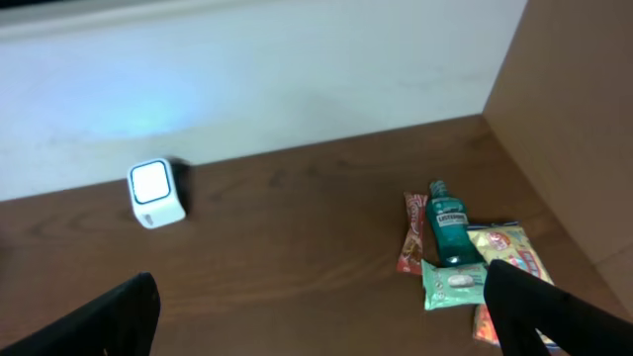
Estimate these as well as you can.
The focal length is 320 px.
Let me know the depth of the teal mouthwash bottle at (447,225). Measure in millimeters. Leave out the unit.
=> 609
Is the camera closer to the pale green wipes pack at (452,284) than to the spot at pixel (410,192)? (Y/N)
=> Y
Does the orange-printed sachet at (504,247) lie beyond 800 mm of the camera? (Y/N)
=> N
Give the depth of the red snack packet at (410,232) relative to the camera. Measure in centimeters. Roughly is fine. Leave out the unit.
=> 61
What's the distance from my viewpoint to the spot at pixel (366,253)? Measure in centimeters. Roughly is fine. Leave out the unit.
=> 63
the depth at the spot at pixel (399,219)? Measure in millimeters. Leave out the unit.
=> 666
